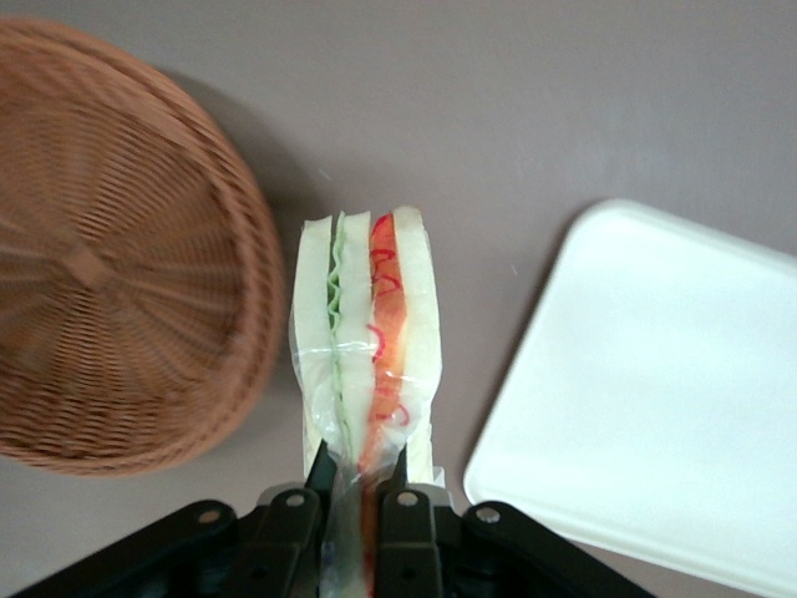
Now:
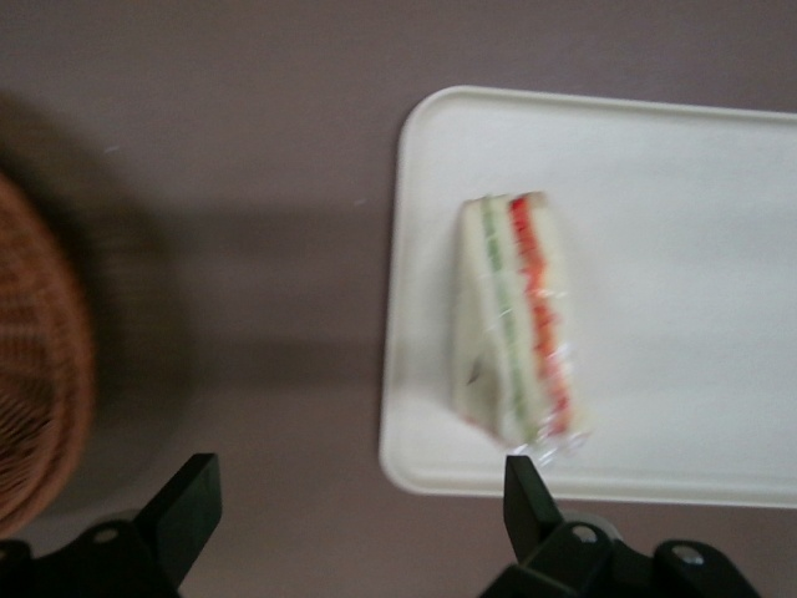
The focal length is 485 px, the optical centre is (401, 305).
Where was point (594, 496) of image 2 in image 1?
[623, 549]
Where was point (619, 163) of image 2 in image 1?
[732, 289]
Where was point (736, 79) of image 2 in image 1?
out of view
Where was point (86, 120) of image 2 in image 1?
[307, 143]
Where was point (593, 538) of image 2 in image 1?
on the gripper
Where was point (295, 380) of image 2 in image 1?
hidden
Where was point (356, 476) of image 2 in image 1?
hidden
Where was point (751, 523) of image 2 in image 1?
out of view
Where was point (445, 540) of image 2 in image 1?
hidden
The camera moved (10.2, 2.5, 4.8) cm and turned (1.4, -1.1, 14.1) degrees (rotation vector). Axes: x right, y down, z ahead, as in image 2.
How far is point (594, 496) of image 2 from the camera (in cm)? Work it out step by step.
In image 1: (623, 549)
Lens distortion: small
Corrected for the turn = (623, 549) rotated by (-1.4, 1.1, -14.1) degrees = (692, 502)
Parallax in x = 692 − 594 = 98 px
Pixels from centre = 692 − 401 = 291 px
Depth = (focal length × move right − pixels from centre × move ahead) / parallax = (485 × 10.2 − 291 × 4.8) / 98 = (4947 − 1396.8) / 98 = 3550.2 / 98 = 36.2 cm
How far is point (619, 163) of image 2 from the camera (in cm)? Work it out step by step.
In image 1: (732, 289)
Lens distortion: small
Corrected for the turn = (732, 289) rotated by (-1.4, 1.1, -14.1) degrees = (732, 218)
Parallax in x = 732 − 619 = 113 px
Pixels from centre = 732 − 401 = 331 px
Depth = (focal length × move right − pixels from centre × move ahead) / parallax = (485 × 10.2 − 331 × 4.8) / 113 = (4947 − 1588.8) / 113 = 3358.2 / 113 = 29.7 cm
